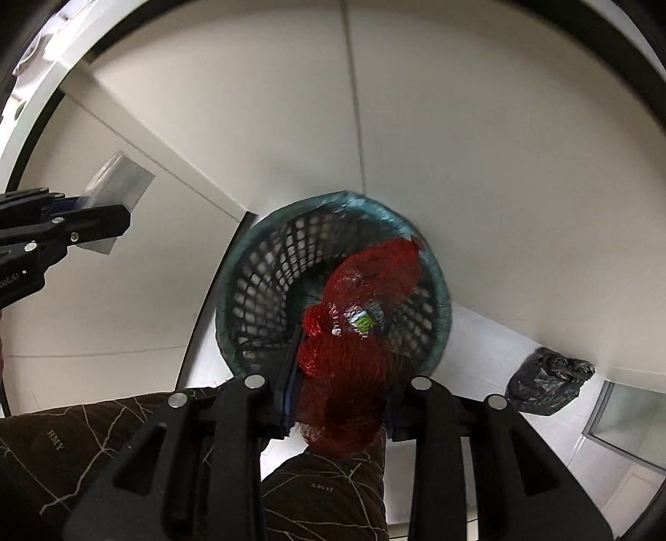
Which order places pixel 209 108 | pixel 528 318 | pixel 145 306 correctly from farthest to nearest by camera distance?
pixel 145 306 → pixel 528 318 → pixel 209 108

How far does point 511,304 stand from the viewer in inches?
15.93

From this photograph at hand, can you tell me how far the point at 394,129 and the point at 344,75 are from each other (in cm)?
5.2

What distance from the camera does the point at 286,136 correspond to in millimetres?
229

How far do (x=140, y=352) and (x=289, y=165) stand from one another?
0.670 m

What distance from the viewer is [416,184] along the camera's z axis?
213 mm

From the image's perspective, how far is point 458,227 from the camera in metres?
0.248

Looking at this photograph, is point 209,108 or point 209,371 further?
point 209,371

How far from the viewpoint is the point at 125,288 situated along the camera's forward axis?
1.451 feet

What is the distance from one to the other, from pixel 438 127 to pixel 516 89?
2.43 inches

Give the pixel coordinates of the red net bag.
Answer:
[366, 291]

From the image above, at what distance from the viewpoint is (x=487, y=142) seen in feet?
0.392

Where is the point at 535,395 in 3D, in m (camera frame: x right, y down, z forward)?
(0.632, 0.398, 0.571)

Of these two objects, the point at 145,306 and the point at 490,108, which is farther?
the point at 145,306

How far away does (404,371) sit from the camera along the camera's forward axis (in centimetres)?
8.3

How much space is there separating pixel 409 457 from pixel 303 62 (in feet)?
3.415

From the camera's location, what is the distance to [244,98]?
0.589 feet

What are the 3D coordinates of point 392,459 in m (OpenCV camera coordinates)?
(0.192, 0.679, 0.732)
